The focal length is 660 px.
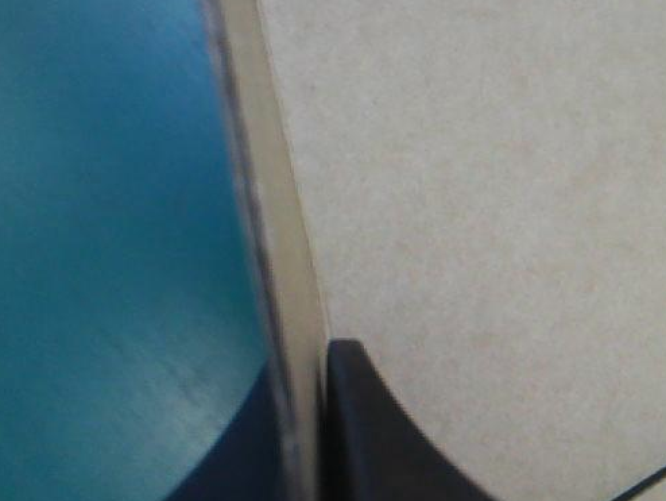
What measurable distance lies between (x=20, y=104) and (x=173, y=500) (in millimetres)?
229

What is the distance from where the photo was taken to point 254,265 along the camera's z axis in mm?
265

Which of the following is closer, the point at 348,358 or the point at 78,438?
the point at 348,358

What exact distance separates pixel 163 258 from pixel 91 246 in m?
0.03

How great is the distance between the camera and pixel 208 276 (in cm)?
26.6

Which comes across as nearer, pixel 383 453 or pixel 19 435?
pixel 383 453

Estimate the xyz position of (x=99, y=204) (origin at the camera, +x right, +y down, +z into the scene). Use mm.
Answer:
(-93, -18, 263)

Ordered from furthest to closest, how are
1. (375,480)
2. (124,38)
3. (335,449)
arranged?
(124,38) > (335,449) > (375,480)

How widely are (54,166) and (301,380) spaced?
0.652ft

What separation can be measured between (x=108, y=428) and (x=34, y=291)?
0.06m

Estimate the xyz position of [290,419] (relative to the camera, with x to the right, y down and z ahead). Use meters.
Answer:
(-0.006, 0.023, 0.091)

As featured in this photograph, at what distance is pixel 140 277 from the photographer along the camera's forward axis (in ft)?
0.88

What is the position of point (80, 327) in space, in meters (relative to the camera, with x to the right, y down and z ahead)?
(-0.103, 0.031, 0.272)

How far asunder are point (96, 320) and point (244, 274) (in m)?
0.06

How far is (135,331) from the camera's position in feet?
0.89

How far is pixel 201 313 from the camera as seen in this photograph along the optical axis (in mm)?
268

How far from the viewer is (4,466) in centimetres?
28.4

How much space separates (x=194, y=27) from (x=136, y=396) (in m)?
0.15

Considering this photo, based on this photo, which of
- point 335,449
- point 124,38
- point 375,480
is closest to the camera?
point 375,480

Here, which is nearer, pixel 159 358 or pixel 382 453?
pixel 382 453

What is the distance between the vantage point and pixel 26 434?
281 millimetres

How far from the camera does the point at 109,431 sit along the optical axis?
278 millimetres

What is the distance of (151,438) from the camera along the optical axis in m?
0.28
